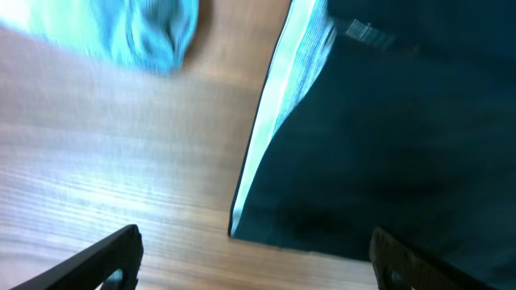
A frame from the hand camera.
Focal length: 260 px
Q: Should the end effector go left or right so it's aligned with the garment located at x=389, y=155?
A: With respect to the fingers, the garment located at x=389, y=155 is located on the right.
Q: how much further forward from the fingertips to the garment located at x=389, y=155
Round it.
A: The approach-axis offset between the TCP and the garment located at x=389, y=155 is 6in.
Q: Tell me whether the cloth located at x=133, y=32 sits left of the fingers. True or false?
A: true
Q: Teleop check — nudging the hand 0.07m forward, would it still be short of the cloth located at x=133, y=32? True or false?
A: true
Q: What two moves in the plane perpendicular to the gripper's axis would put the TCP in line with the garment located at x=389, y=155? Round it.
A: In the gripper frame, pointing the fingers straight at the garment located at x=389, y=155 calls for a shift of 5in right and 2in down.
